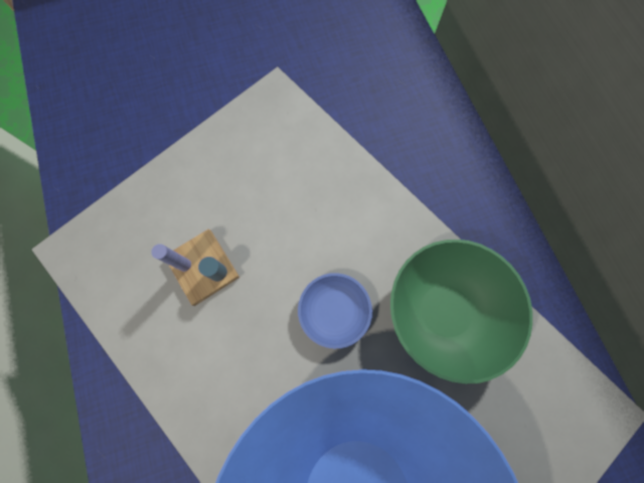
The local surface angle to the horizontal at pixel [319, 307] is 1 deg.
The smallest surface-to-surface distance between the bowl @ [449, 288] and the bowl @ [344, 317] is 1.0 inches.
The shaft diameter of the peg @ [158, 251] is 0.6 inches.
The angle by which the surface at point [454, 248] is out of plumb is 23 deg.
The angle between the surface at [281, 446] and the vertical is 41 deg.
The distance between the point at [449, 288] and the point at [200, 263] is 10.7 inches.
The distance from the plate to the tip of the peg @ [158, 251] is 2.6 inches.
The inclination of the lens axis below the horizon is 75 deg.
